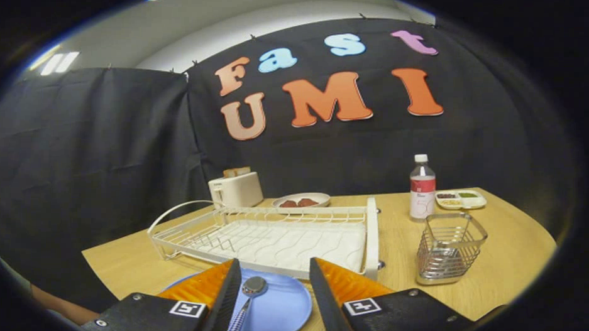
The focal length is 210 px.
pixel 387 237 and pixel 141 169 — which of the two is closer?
pixel 387 237

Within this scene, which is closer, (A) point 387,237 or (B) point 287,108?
(A) point 387,237

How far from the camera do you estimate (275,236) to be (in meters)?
0.446

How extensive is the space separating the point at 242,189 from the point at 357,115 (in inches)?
21.83

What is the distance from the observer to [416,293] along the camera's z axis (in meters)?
0.067

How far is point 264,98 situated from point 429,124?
73.9cm

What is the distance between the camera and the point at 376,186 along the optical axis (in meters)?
0.776

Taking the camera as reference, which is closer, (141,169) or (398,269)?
(398,269)

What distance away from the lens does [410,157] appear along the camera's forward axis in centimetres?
71.3

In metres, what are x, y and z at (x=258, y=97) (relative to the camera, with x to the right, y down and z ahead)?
(-0.164, -0.391, 0.953)

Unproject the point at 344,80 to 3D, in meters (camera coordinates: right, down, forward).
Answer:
(0.216, -0.411, 0.782)

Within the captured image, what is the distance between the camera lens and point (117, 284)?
223mm

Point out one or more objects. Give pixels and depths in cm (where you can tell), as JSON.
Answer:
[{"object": "empty dish rack", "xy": [269, 242], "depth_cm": 41.7}, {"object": "wire basket", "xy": [449, 249]}, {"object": "bench", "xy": [488, 252]}, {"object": "spoon", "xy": [244, 309]}, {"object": "blue plate", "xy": [281, 314], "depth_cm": 17.8}]

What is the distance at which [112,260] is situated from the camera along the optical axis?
327 millimetres

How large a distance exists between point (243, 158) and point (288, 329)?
3.104 feet

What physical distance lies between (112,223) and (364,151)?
3.986 ft

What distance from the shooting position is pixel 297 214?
0.584m

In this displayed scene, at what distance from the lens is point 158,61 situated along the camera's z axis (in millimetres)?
1362
